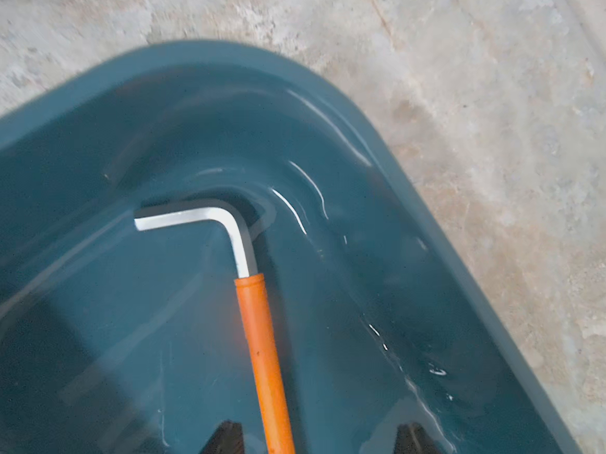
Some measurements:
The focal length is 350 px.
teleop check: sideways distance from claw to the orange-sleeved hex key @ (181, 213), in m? 0.054 to the left
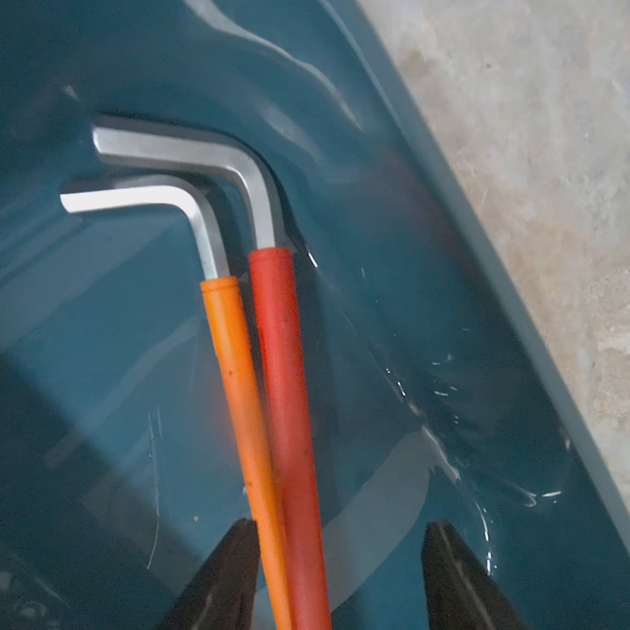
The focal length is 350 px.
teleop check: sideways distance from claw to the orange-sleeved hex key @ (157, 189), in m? 0.054 to the left
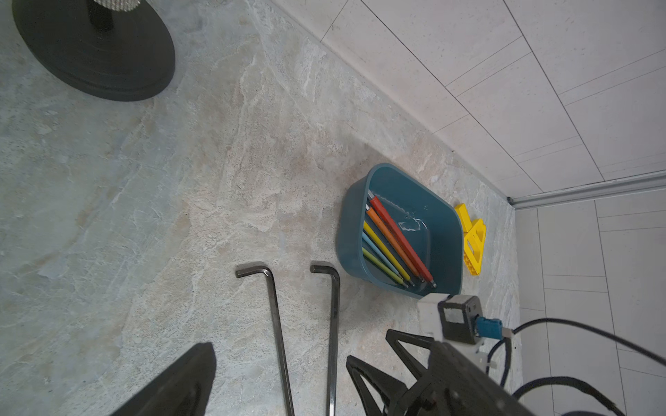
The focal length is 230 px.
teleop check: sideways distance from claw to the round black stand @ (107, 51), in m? 0.193 to the left
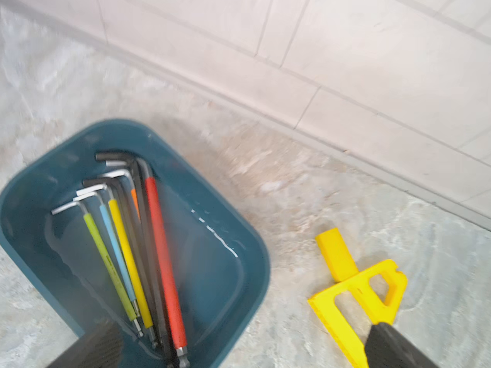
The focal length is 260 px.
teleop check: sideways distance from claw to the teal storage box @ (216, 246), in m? 0.036 to the left
